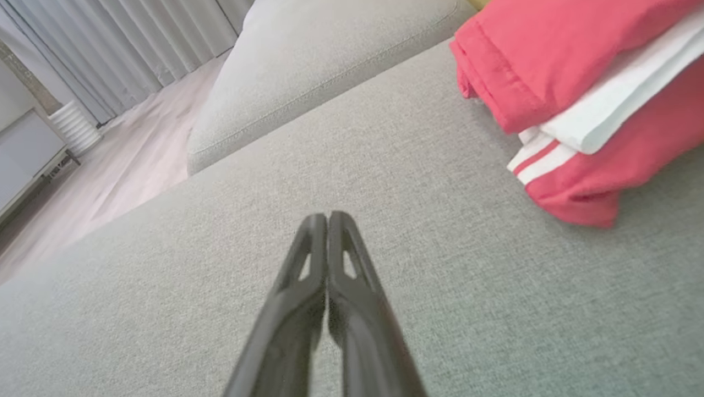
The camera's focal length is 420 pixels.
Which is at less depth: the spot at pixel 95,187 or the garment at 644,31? Pretty sure it's the garment at 644,31.
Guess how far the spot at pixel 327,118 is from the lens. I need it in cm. Looks like 41.2 centimeters.
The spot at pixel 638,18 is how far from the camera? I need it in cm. Somewhere near 17.8 centimeters.
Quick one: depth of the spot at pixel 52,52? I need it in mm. It's about 3573 millimeters away.
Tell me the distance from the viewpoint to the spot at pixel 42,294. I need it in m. About 0.407 meters.
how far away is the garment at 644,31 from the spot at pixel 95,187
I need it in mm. approx 2586 millimeters
